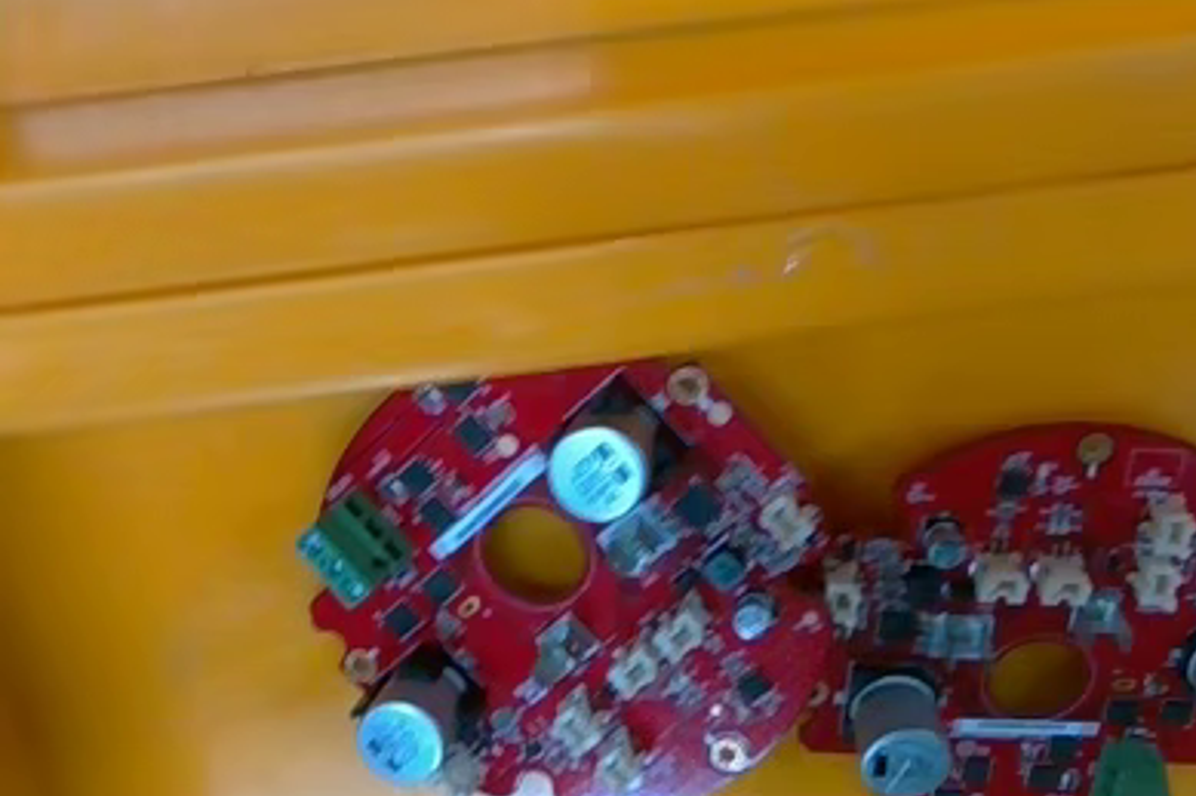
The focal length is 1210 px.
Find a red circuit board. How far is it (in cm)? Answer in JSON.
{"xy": [720, 514], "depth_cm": 20.4}
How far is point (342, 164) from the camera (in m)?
0.14
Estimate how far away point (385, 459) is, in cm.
21.2
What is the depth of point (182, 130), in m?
0.16
